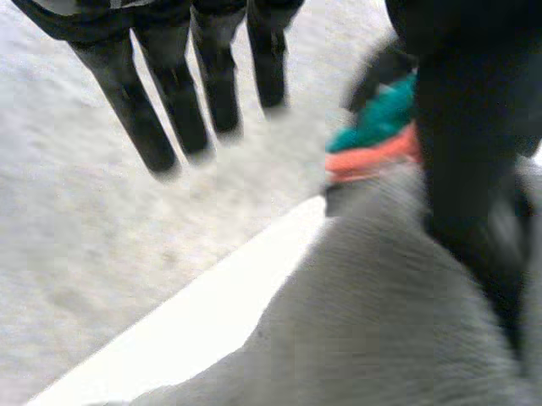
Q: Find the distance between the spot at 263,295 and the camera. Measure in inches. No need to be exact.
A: About 18 inches
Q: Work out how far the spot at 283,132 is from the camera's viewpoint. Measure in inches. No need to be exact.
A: About 36 inches
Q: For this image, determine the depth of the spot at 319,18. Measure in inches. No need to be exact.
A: About 43 inches
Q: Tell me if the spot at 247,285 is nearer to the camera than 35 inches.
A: Yes
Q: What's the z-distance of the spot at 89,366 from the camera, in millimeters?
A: About 510 millimeters
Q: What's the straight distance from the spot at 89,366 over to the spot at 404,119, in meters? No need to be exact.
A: About 0.62 meters
